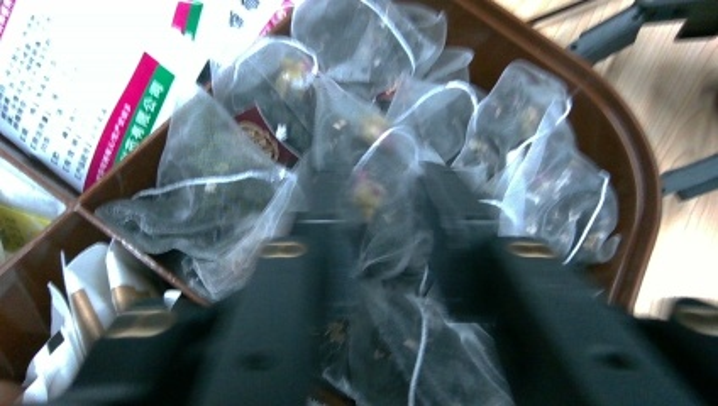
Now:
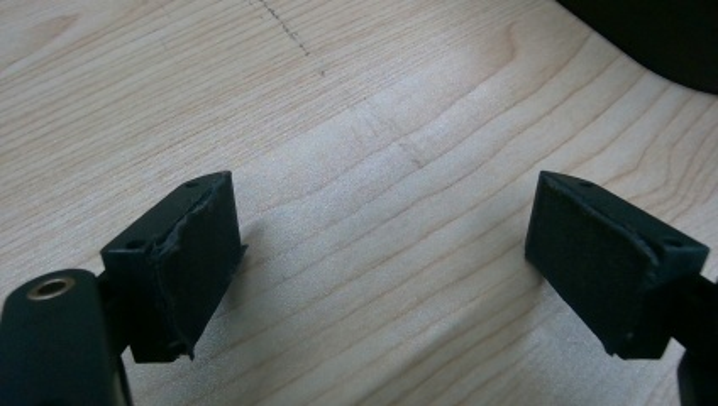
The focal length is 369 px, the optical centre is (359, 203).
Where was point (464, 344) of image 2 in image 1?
out of view
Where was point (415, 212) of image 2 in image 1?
out of view
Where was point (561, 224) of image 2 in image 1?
on the gripper
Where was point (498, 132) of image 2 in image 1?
out of view
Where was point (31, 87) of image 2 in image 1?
out of view
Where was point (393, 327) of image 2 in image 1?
out of view
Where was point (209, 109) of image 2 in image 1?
out of view
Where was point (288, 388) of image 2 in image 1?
out of view
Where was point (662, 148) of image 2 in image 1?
out of view
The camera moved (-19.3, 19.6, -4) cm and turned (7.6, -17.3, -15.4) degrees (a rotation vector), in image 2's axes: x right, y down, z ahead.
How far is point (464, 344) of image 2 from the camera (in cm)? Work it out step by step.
Match in image 1: out of view, so can't triangulate
Depth by eye ≈ 9.0 cm
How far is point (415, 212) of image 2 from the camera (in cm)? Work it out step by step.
Match in image 1: out of view, so can't triangulate
Depth by eye ≈ 10.5 cm
